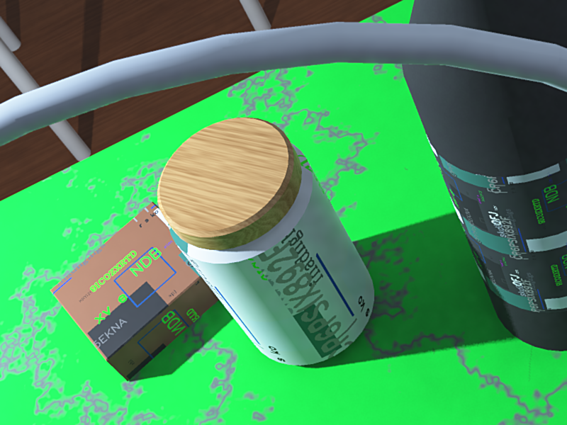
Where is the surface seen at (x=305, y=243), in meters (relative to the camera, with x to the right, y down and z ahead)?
(0.011, 0.015, 0.500)

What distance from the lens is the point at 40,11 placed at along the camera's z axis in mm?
2100

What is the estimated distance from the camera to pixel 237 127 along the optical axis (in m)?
0.510

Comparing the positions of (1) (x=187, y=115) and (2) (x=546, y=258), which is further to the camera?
(1) (x=187, y=115)

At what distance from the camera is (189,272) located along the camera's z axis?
606 millimetres

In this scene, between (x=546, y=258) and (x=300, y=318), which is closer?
(x=546, y=258)

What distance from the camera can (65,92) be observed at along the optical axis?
0.248 m

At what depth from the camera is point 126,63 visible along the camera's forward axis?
244 millimetres

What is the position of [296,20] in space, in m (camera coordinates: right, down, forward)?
(0.023, -0.330, 1.824)

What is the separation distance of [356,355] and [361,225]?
8.4 cm

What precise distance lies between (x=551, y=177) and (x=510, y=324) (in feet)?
0.448

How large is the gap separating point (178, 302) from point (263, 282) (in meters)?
0.111

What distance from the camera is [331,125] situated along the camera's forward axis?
67.0 cm

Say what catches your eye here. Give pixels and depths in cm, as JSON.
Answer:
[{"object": "box", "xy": [135, 293], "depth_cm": 61.1}]

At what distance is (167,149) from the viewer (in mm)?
709

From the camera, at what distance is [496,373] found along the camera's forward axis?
0.535m

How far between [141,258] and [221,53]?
1.308 feet
